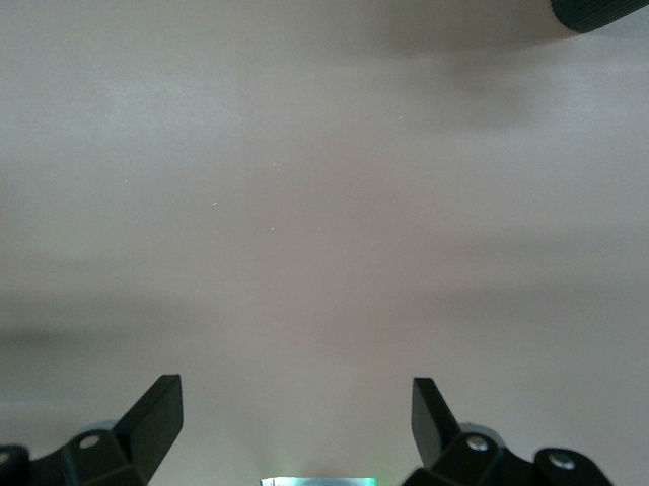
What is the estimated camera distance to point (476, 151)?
0.528 m

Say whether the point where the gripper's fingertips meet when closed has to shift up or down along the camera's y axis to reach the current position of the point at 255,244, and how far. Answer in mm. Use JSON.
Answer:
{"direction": "up", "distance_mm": 60}

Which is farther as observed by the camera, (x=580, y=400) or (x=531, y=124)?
(x=580, y=400)

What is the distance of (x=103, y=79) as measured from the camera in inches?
20.70

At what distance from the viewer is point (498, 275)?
0.566 meters

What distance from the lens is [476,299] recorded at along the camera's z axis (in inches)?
22.65

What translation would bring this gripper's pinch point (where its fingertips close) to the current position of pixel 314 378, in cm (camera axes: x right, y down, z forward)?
(-0.8, 15.1, 45.3)

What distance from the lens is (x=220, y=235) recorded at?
1.867 ft

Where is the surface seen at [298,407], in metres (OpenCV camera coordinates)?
(-0.046, 0.263, 0.631)

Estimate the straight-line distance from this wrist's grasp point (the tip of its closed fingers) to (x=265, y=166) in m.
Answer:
0.422

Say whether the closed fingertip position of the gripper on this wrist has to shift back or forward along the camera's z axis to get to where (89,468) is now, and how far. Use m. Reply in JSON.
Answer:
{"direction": "back", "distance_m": 0.068}

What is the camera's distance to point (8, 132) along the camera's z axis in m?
0.547

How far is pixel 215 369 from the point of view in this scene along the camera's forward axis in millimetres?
620

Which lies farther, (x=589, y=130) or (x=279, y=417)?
(x=279, y=417)

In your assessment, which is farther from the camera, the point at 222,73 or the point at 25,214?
the point at 25,214

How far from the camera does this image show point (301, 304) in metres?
0.589

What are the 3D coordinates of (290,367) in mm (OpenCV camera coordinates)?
(-57, 192, 614)

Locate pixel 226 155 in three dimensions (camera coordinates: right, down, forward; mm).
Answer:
(-139, -124, 542)

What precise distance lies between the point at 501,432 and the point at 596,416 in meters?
0.148

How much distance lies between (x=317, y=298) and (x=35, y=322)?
1.473 feet

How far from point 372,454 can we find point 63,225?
1.977 feet

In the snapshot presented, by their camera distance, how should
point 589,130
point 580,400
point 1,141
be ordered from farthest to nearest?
point 580,400 > point 1,141 > point 589,130

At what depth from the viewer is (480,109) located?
0.515 m

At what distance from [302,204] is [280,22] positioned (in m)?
0.236

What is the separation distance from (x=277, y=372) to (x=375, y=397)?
161 millimetres

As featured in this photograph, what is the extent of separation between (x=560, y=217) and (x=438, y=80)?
25.4cm

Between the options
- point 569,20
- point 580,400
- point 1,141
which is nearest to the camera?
point 569,20
